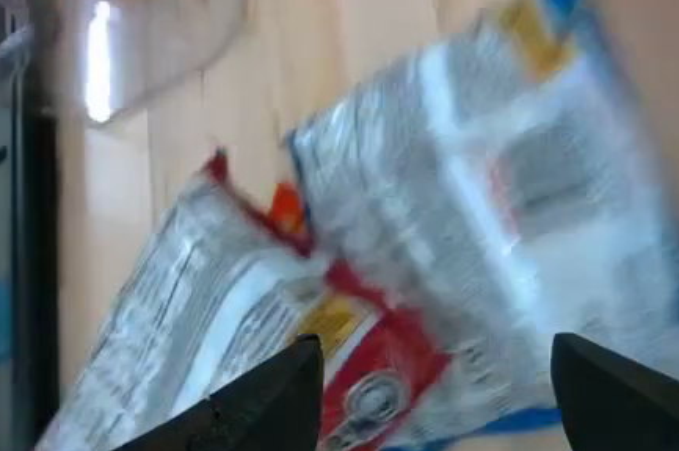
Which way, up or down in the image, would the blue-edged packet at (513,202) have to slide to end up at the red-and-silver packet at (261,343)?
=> Down
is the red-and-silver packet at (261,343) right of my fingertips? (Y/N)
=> N
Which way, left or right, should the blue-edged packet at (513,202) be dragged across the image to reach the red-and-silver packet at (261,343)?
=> Left
